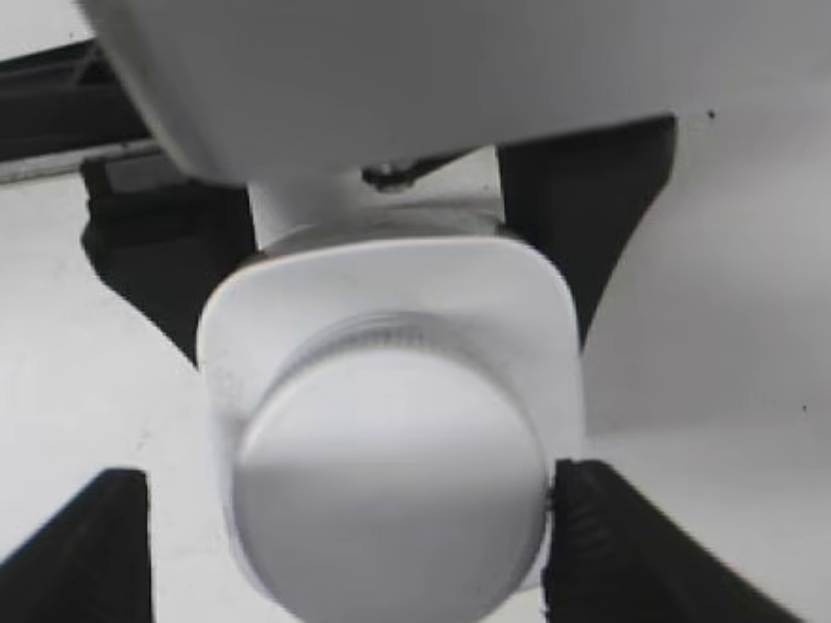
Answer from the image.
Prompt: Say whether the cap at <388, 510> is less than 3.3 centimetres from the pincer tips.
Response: Yes.

